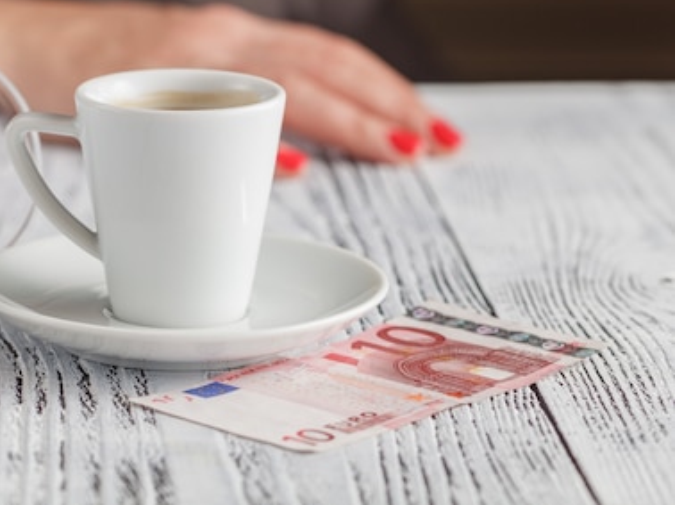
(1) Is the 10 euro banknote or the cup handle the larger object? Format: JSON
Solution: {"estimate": "10 euro banknote"}
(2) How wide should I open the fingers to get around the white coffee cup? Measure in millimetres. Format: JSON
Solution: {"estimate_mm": 68}
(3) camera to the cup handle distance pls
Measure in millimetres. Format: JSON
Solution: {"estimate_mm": 734}
